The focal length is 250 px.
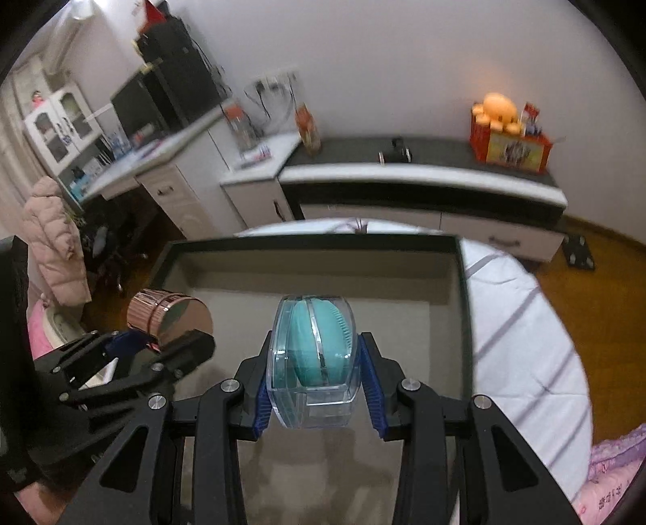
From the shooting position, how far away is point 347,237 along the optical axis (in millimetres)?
186

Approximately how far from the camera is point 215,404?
0.064m

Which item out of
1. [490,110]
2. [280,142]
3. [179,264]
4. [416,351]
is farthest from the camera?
[280,142]

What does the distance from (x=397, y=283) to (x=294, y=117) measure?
3.803 ft

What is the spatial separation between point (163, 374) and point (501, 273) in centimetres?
26.3

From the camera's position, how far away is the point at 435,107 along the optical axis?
792mm

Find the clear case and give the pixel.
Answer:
(313,359)

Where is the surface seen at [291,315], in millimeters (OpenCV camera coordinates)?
(-11, 16, 106)

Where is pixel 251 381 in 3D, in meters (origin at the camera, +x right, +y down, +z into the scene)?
(-0.023, 0.036, 0.079)

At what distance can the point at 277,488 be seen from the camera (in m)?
0.131

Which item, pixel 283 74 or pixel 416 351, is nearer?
pixel 416 351

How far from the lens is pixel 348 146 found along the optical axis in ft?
3.203

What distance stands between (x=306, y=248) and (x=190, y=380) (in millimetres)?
164

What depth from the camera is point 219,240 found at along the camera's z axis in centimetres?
22.1

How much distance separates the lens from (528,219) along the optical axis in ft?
2.240

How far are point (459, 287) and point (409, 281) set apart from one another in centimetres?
5.2

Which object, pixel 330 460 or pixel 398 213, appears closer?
pixel 330 460

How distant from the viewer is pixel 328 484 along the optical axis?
12.8 cm
